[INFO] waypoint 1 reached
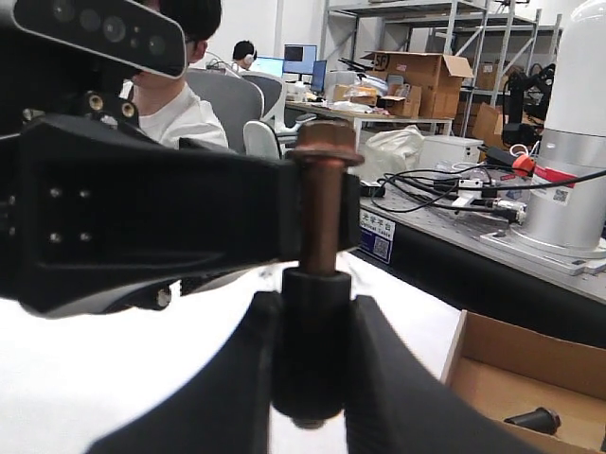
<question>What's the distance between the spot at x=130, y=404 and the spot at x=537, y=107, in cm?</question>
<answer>111.0 centimetres.</answer>
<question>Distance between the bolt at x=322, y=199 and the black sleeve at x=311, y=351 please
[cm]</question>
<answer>3.6 centimetres.</answer>
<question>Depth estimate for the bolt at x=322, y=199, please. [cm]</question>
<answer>11.4 centimetres.</answer>
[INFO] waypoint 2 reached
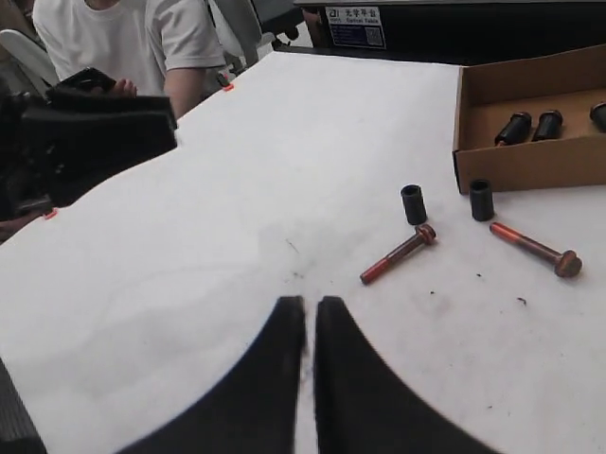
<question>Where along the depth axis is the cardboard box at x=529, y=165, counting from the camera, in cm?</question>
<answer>39.3 centimetres.</answer>
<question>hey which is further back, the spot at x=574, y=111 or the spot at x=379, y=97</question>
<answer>The spot at x=379, y=97.</answer>
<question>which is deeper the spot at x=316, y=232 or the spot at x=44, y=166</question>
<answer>The spot at x=316, y=232.</answer>
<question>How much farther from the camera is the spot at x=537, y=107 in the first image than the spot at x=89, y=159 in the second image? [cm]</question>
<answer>89.1 centimetres.</answer>
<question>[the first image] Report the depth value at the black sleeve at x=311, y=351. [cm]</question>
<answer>10.8 centimetres.</answer>
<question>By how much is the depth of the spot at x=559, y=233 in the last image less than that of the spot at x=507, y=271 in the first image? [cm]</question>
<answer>21.1 centimetres.</answer>
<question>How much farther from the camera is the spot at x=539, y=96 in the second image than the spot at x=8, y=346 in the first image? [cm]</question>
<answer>8.7 centimetres.</answer>
